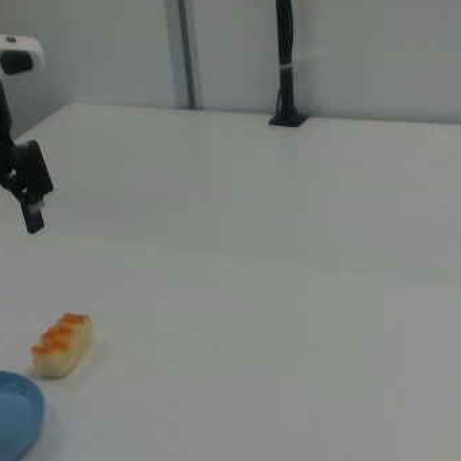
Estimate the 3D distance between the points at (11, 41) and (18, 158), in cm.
12.0
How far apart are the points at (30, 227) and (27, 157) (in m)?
0.086
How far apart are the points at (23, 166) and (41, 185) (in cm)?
3.2
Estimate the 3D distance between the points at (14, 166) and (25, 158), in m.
0.054
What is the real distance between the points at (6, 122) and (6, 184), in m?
0.066
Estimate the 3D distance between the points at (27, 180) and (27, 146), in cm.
3.5
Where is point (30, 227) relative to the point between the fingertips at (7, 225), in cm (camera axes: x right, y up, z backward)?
3.3, -0.6, 3.8
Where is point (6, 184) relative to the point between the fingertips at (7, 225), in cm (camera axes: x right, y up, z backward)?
1.1, 3.9, 6.2
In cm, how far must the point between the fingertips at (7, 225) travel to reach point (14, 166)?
7.5
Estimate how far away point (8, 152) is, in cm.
87.9
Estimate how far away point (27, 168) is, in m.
0.866
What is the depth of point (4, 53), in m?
0.831
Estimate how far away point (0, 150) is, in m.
0.876
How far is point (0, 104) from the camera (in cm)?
86.7
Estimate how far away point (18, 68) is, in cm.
84.2
